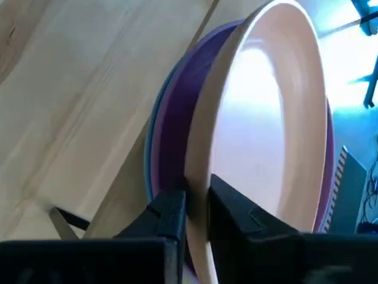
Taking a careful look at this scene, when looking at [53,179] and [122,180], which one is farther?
[53,179]

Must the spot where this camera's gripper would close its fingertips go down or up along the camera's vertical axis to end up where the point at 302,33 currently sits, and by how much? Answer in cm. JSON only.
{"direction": "up", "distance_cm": 8.9}

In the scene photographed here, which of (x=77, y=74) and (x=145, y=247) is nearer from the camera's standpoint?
(x=145, y=247)

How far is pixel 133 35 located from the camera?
332 millimetres

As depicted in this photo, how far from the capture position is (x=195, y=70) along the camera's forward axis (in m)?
0.16

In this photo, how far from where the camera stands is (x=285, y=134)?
7.94 inches

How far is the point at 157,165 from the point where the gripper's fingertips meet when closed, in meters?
0.04

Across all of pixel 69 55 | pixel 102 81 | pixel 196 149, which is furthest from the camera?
pixel 102 81

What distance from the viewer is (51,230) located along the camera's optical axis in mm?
268

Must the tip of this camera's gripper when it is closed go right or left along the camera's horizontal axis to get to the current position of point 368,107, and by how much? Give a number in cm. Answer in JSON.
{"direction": "right", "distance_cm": 119.3}

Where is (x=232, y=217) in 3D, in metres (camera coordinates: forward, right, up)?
(0.070, 0.012, -0.021)

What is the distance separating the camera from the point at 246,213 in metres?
0.07

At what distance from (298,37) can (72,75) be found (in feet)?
0.78

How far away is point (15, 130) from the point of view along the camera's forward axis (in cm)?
25.1

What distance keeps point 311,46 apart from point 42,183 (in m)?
0.28

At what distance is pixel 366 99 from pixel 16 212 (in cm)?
196.1

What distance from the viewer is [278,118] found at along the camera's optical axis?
0.20 metres

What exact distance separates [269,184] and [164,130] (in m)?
0.10

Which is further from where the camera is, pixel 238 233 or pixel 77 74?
pixel 77 74

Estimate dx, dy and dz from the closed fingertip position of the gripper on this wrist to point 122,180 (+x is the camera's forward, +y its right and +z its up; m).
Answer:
(0.057, -0.047, -0.006)

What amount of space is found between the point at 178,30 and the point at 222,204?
34.8 centimetres

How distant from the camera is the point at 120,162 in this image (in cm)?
31.6

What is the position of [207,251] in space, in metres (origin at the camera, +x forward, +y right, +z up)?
(0.093, 0.007, -0.040)

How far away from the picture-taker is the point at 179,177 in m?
0.10

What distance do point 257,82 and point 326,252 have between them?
0.477ft

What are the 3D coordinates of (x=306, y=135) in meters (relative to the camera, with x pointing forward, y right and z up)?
(0.210, 0.093, 0.005)

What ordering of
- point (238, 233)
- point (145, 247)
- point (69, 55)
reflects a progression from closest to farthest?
point (145, 247)
point (238, 233)
point (69, 55)
